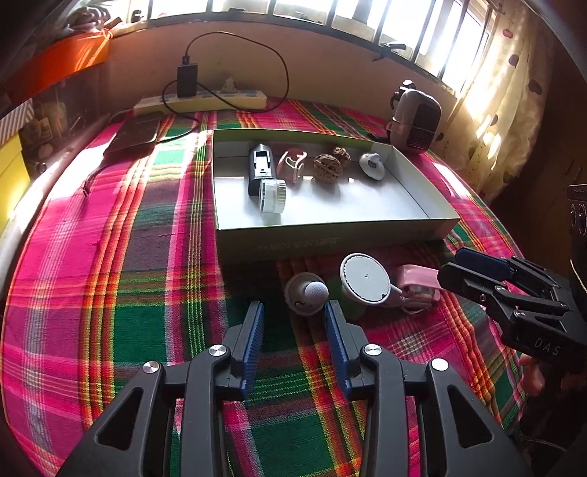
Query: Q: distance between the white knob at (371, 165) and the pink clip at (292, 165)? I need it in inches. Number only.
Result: 4.0
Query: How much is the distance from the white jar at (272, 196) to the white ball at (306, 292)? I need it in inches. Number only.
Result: 3.2
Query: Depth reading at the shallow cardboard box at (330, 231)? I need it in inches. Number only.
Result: 5.7
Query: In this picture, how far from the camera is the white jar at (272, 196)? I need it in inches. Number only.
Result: 6.5
